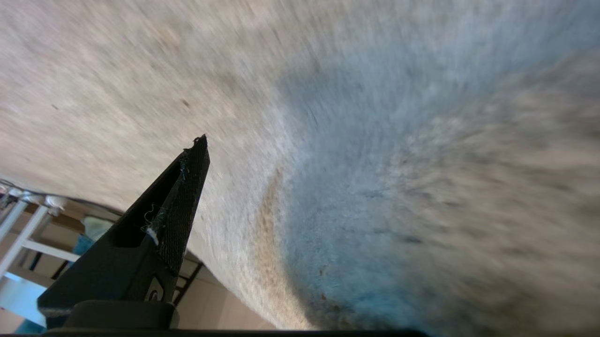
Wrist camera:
The spot at pixel (135, 152) lies at roughly 301 mm from the camera.
The spot at pixel (5, 140) lies at a distance from the spot at pixel (135, 152) of about 271 mm.
Comparing the spot at pixel (222, 72) with the spot at pixel (132, 183), the object at greater depth is the spot at pixel (132, 183).
